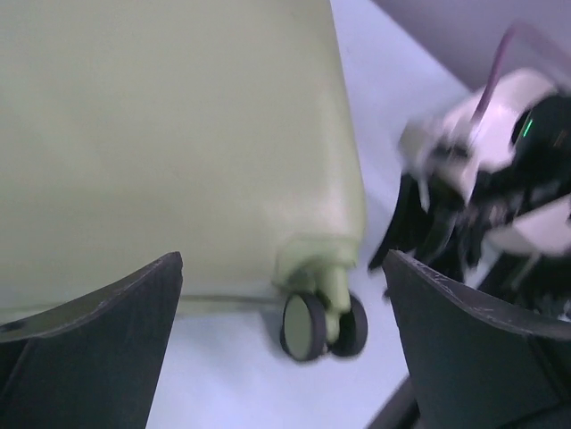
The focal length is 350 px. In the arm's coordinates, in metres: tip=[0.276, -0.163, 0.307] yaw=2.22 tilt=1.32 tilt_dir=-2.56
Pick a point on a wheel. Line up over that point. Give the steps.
Wheel: pixel (304, 326)
Going straight down, the gripper lands at: (234, 333)
Error right in the image ≈ 0.041 m
Error up in the image ≈ -0.012 m
Image right, in the arm's axes = (cos(yaw), sin(yaw)) = (cos(2.22), sin(2.22)) = (-0.605, 0.797)
Image up, in the arm's axes = (-sin(yaw), cos(yaw)) = (-0.797, -0.605)
Move = error right × image right + error up × image up = 0.041 × (-0.605, 0.797) + (-0.012) × (-0.797, -0.605) = (-0.015, 0.040) m
New position = tip + move = (0.276, -0.163) + (-0.015, 0.040) = (0.261, -0.123) m
Distance to move = √((-0.015)² + 0.040²) = 0.043 m
Already lined up (within 0.02 m)? 0.043 ≥ 0.02, so no
